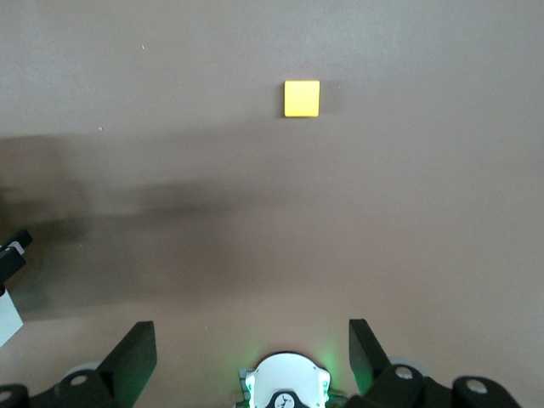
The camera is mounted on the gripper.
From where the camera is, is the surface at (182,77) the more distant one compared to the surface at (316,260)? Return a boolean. false
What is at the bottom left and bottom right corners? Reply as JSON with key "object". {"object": "black gripper fingers"}
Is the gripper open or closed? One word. Open
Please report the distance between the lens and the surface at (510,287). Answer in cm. 63.2 centimetres
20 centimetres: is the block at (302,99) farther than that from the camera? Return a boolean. true
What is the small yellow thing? A block
